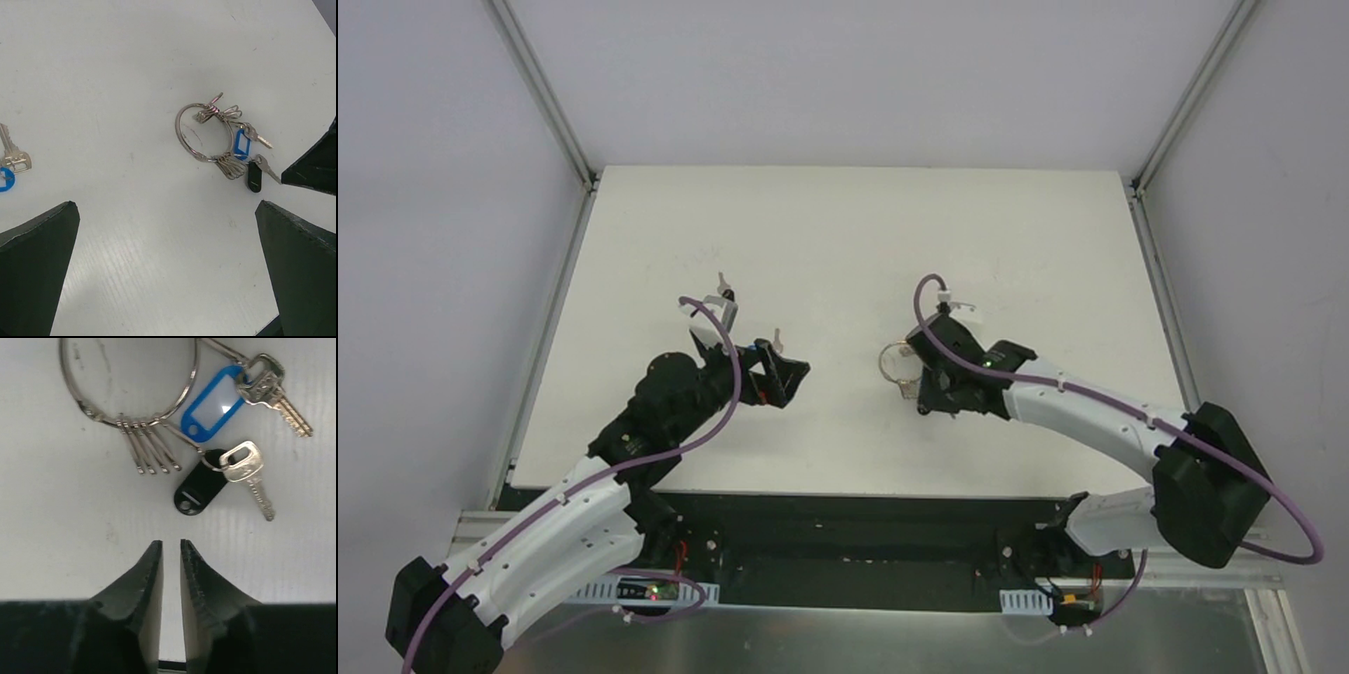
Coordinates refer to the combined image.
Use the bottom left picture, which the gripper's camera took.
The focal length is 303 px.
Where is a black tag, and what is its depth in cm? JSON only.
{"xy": [199, 492], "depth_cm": 19.2}
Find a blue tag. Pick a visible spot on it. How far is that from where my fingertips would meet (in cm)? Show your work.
Where the fingertips would meet: at (170, 545), depth ≈ 14.9 cm
Blue tag: at (214, 405), depth ≈ 17.5 cm
Forward = object depth - fingertip depth = 17.5 - 14.9 = 2.6 cm
Right of the fingertips ≈ 2.5 cm
Down from the fingertips ≈ -7.8 cm
Straight-line distance = sqrt(forward^2 + right^2 + down^2) = sqrt(2.6^2 + 2.5^2 + (-7.8)^2) = 8.6 cm
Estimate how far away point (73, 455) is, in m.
0.20
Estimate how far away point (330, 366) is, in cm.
15.7
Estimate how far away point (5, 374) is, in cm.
19.1
